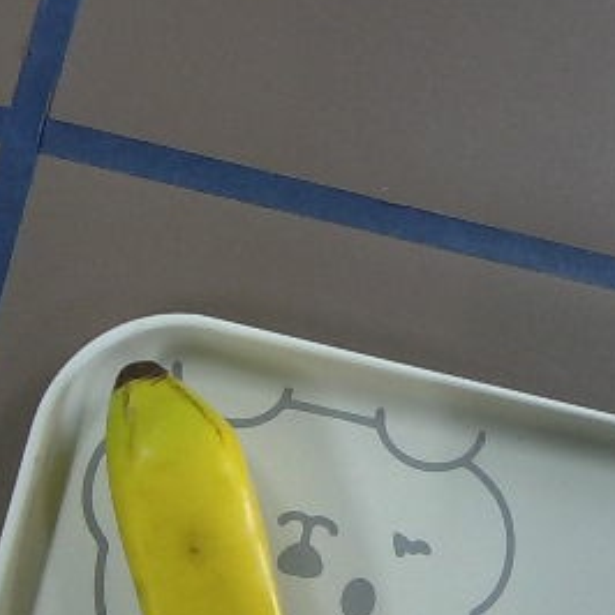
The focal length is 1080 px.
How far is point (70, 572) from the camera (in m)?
0.259
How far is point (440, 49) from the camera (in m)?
0.315
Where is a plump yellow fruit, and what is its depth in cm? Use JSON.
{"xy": [186, 500], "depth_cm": 23.4}
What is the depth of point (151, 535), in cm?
23.2
